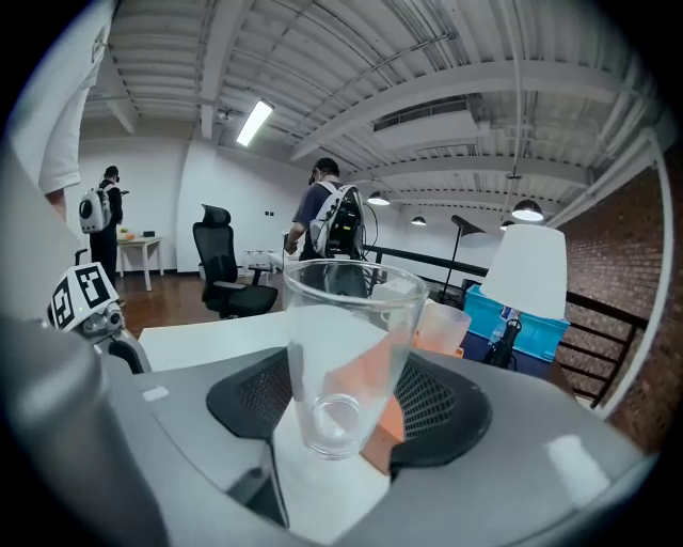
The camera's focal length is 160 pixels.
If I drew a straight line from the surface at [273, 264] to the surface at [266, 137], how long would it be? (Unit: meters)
About 3.16 m, straight-line.
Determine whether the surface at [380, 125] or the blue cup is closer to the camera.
I can't answer that: there isn't a blue cup in the photo.
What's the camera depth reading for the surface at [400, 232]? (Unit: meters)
5.30 m, roughly.
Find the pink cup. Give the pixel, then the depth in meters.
[442, 327], 0.21 m
